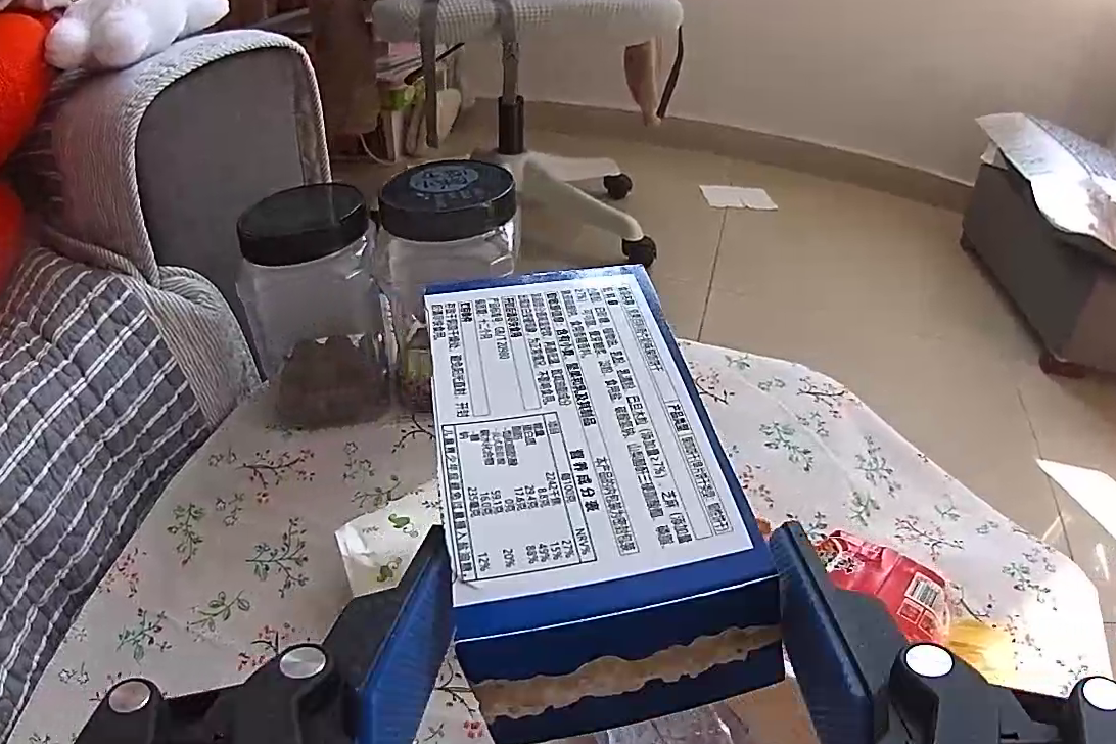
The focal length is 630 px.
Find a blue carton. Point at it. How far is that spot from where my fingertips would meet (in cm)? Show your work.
Where the fingertips would meet: pixel (615, 548), depth: about 13.1 cm
Blue carton: pixel (614, 590), depth: about 10.2 cm
Forward = object depth - fingertip depth = 10.2 - 13.1 = -2.9 cm
Right of the fingertips: about 0.0 cm
Down from the fingertips: about 0.0 cm
Distance = sqrt(forward^2 + right^2 + down^2) = sqrt((-2.9)^2 + 0.0^2 + 0.0^2) = 2.9 cm
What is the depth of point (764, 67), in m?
1.54
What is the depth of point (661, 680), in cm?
10.6
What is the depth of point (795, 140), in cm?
161.5
